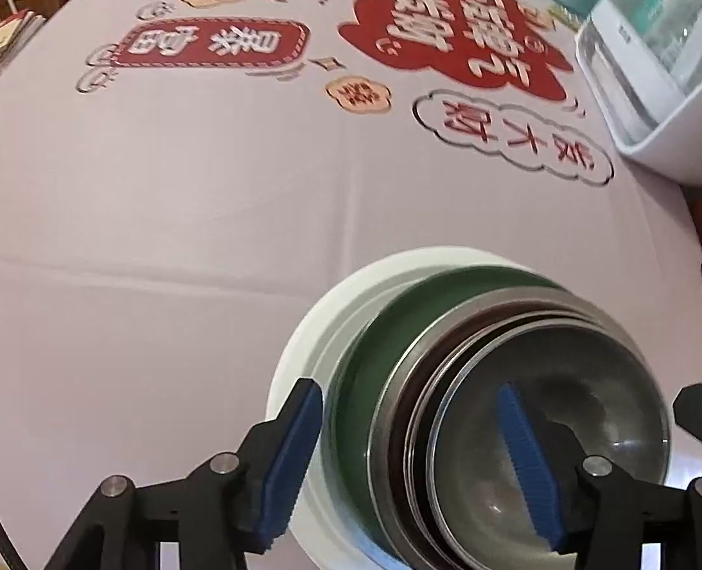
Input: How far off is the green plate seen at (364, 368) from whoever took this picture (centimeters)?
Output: 19.0 centimeters.
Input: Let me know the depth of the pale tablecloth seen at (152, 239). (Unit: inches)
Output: 9.3 inches.
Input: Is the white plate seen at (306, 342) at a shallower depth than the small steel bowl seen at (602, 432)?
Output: No.
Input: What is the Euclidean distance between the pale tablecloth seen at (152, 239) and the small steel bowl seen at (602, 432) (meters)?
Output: 0.272 meters.
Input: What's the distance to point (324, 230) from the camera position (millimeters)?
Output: 258 millimeters.
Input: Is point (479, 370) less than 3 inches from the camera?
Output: No.
